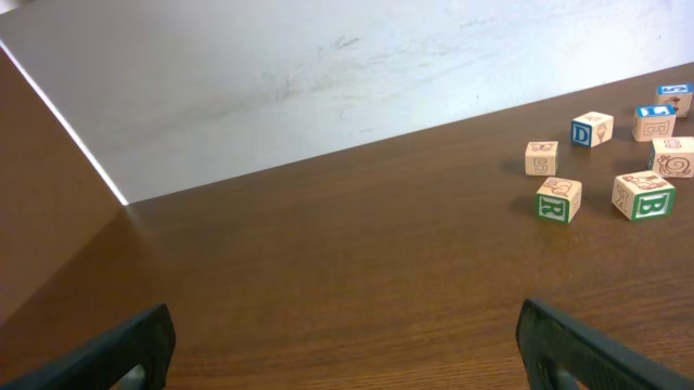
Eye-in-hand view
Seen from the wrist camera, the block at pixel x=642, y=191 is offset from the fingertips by 25.0 centimetres right.
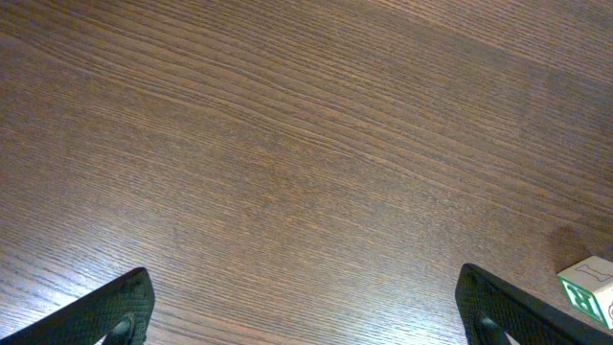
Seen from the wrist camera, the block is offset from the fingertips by 19.4 centimetres right.
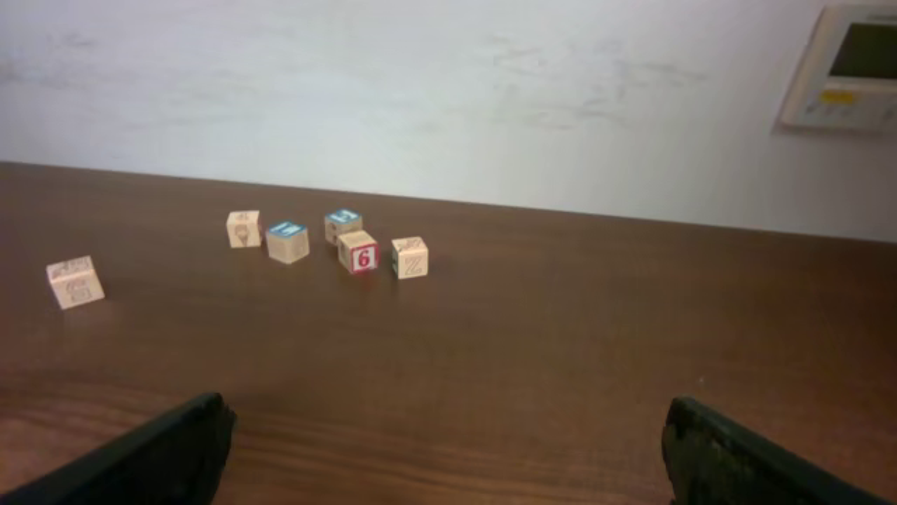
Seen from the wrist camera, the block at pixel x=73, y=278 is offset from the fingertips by 31.3 centimetres left.
